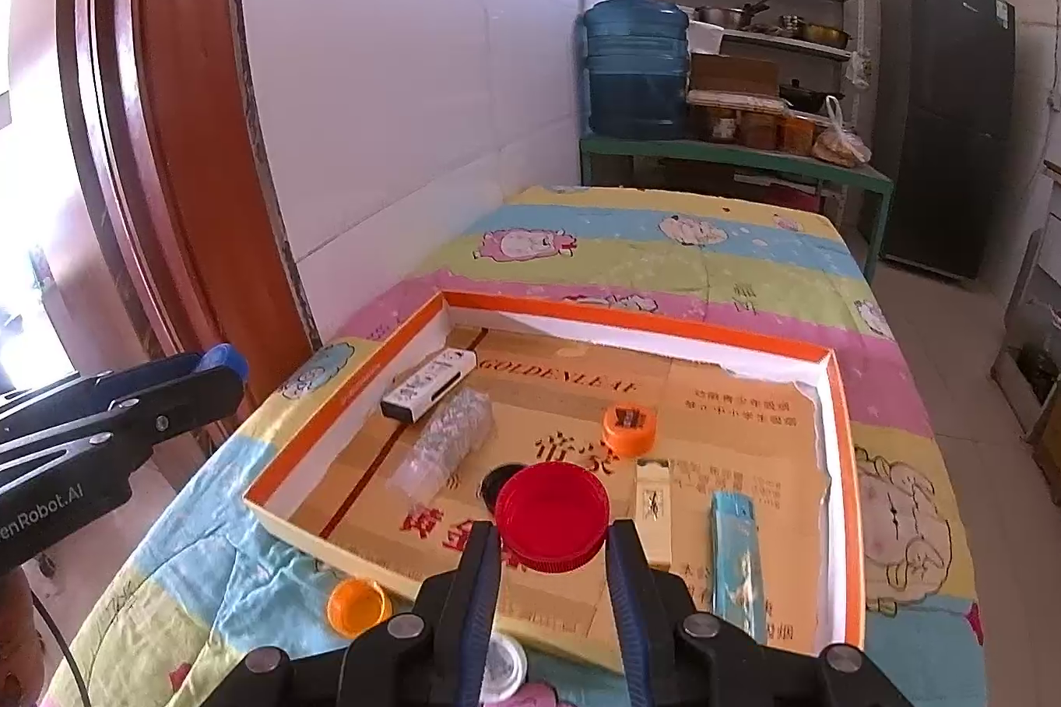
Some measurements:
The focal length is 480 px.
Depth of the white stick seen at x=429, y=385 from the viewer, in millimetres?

297 millimetres

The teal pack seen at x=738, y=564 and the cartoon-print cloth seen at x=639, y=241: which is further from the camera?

the cartoon-print cloth

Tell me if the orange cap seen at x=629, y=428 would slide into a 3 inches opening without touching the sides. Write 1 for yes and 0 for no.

1

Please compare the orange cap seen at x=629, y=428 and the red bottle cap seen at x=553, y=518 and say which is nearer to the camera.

the red bottle cap

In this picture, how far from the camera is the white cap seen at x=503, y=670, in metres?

0.174 metres

